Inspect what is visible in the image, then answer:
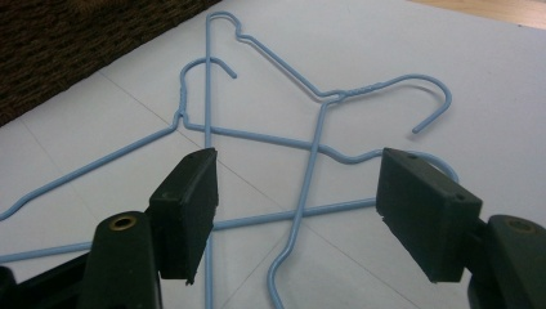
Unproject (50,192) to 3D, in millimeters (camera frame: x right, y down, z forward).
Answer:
(-180, 31, 226)

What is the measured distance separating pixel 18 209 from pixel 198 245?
0.230 m

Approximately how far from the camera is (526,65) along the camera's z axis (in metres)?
0.244

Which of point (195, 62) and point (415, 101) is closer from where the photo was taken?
point (415, 101)

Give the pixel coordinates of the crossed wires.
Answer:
(258, 137)

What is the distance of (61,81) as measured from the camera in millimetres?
300

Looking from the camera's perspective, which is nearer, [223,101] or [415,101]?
[415,101]

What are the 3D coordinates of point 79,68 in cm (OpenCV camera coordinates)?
(-21.3, -9.4, 30.7)

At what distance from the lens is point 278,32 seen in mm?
324

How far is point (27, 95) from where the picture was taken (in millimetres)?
285

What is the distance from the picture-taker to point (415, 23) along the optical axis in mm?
302

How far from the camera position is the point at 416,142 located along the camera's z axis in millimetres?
210

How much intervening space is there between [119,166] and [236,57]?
163mm

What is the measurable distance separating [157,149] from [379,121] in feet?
0.612

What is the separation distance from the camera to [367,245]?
0.170 meters

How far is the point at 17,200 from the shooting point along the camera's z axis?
225 millimetres

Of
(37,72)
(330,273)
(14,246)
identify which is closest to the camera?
(330,273)

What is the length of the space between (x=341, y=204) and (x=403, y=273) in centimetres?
5.3
